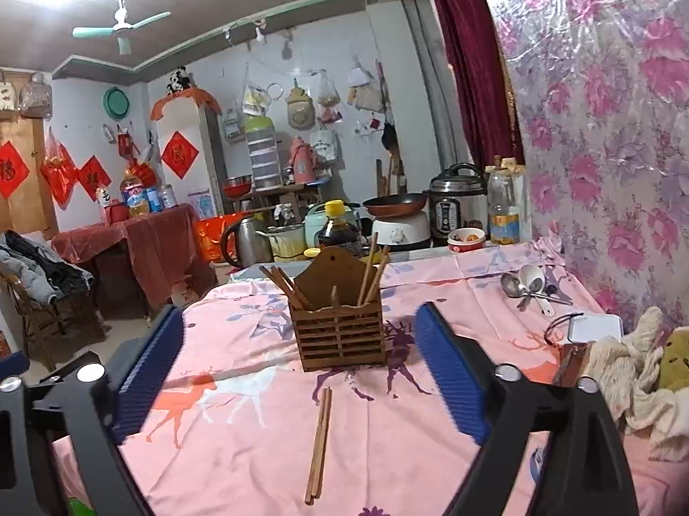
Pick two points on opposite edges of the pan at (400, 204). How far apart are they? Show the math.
Physical size ≈ 22.1 cm
Edges: (365, 209), (425, 202)
Size in the image = √((425 − 365)² + (209 − 202)²) = 60 px
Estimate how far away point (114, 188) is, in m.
2.777
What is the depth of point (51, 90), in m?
2.015
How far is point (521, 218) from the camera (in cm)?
79.2
